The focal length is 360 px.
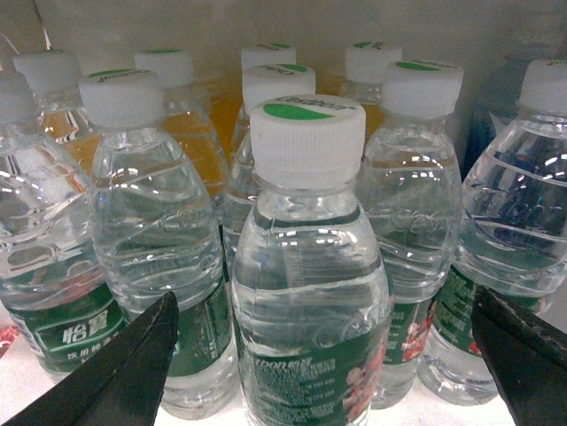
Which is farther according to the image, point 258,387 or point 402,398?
point 402,398

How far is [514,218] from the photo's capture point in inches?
6.80

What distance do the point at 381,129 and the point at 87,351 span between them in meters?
0.207

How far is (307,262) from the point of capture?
0.386ft

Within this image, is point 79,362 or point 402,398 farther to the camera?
point 402,398

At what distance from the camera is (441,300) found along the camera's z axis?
22.2 cm

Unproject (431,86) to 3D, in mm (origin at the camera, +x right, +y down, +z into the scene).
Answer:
(59, -57, 150)

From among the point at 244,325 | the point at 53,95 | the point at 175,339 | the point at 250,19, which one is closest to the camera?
the point at 175,339

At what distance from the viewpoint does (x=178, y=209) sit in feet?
0.551

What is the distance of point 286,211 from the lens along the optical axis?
0.375 ft

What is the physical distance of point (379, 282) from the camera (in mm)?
130

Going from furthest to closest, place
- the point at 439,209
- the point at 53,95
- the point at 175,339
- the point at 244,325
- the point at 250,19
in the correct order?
the point at 250,19 > the point at 53,95 > the point at 439,209 > the point at 244,325 > the point at 175,339

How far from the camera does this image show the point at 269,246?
120 mm

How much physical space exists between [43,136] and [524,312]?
7.90 inches

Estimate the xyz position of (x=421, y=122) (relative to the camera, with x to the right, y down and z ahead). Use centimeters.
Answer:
(5.8, -4.4, 15.9)

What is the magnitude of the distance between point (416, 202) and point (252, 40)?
0.286m

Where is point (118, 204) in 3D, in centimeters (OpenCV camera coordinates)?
(-7.9, -0.7, 16.0)

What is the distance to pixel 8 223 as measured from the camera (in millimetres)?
164

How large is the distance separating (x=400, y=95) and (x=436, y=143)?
1.14 inches

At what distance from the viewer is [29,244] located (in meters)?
0.170

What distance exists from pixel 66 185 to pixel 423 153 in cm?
17.1

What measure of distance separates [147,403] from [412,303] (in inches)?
5.61

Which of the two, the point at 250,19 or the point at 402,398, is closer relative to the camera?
the point at 402,398
